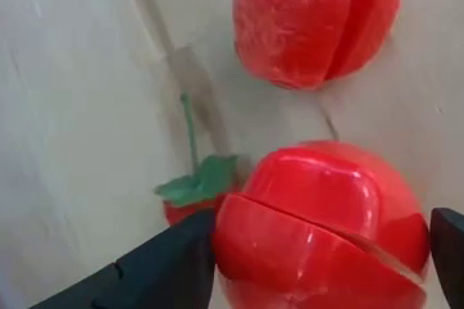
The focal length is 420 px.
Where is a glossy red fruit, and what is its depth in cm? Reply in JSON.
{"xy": [321, 237], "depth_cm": 9.1}
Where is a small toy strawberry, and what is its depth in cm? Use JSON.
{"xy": [192, 194], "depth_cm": 13.1}
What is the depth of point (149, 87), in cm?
15.4
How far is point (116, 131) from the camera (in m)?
0.156
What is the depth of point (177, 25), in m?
0.153
